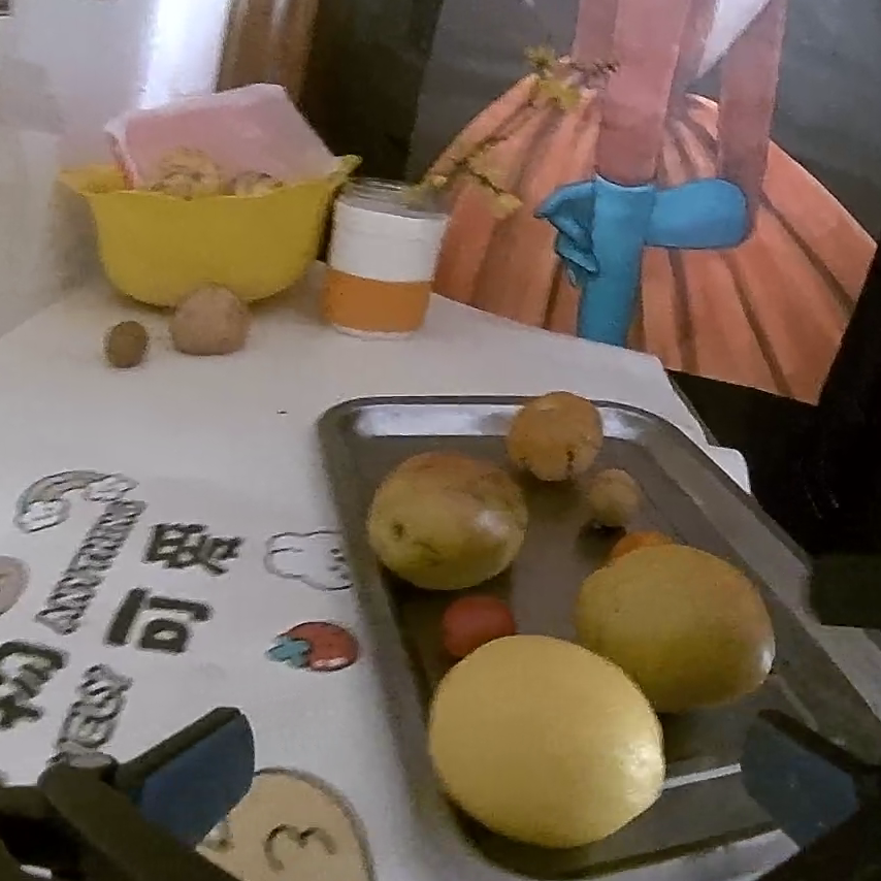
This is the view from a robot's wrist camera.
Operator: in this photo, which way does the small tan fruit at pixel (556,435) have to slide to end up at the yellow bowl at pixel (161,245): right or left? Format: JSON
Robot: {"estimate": "left"}
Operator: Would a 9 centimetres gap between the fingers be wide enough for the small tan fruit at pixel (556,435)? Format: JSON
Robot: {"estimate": true}
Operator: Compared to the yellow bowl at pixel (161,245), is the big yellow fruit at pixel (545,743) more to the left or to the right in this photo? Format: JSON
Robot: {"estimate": "right"}
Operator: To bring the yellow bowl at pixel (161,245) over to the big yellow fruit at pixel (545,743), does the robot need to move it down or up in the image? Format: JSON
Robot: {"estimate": "down"}
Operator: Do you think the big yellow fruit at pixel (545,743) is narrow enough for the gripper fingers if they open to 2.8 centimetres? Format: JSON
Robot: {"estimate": false}
